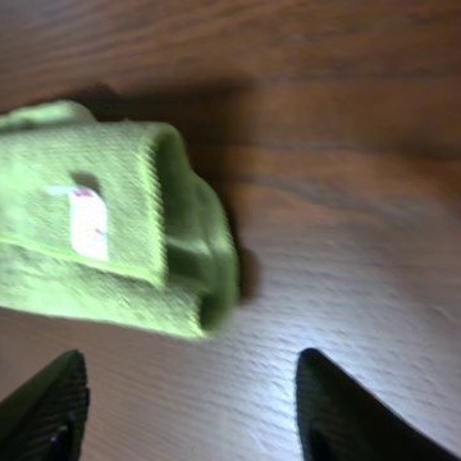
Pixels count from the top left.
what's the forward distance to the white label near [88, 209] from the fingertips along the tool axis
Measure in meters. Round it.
0.09m
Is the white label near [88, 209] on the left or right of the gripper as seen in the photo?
left
